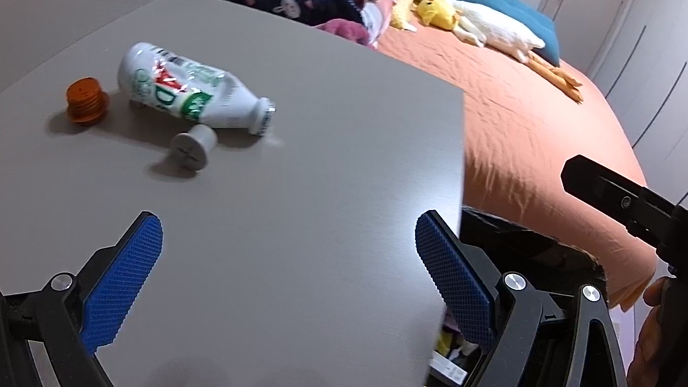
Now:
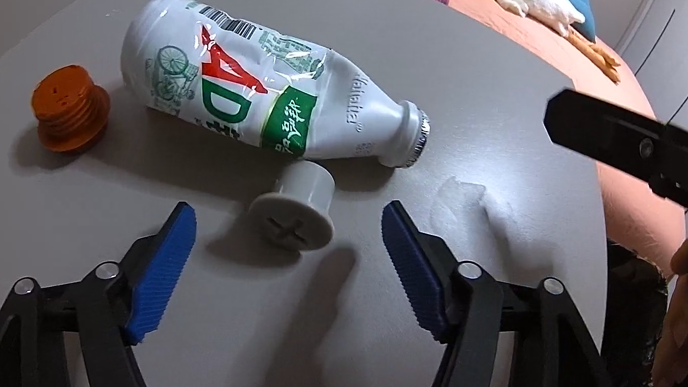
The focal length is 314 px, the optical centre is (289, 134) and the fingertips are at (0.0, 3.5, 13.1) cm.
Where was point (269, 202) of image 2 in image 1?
[178, 138]
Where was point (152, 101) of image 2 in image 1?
[131, 96]
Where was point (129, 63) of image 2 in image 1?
[121, 77]
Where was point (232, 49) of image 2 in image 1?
[171, 71]
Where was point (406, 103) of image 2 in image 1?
[261, 98]
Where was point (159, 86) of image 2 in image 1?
[135, 88]
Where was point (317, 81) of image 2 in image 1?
[215, 88]
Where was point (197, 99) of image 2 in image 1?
[152, 94]
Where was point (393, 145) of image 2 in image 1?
[250, 120]
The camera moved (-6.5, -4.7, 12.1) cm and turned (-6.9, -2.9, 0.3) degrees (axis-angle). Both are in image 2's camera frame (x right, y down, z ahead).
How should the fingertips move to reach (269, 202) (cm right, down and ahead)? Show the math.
Match in image 1: (178, 138)
Lens distortion: small
Corrected for the turn = (178, 138) rotated by (6.9, 2.9, -0.3) degrees = (195, 101)
Shift in y = 101 − 202 = -101 px
Pixels from centre = 101 − 134 = -33 px
Depth = (focal length × move down − pixels from centre × move ahead) / shift = (314 × (-4.7) − (-33) × 12.1) / (-101) = (-1475.8 − (-399.3)) / (-101) = -1076.5 / (-101) = 10.7 cm
Right of the camera = (x − centre x) × depth / focal length = (269 − 289) × 10.7 / 314 = -0.7 cm
Down from the camera = (y − centre y) × depth / focal length = (202 − 134) × 10.7 / 314 = 2.3 cm
Offset = (right, down, depth) − fingertips = (-0.7, 2.3, 10.7) − (0.0, 3.5, 13.1) = (-0.7, -1.2, -2.4) cm
Between the fingers? maybe
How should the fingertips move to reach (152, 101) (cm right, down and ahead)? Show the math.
Match in image 1: (131, 96)
Lens distortion: too large to triangulate
Depth by eye ≈ 12.0 cm
Right of the camera ≈ -5.7 cm
Down from the camera ≈ -1.4 cm
Offset = (right, down, depth) − fingertips = (-5.7, -1.4, 12.0) − (0.0, 3.5, 13.1) = (-5.7, -4.9, -1.1) cm
Between the fingers? no
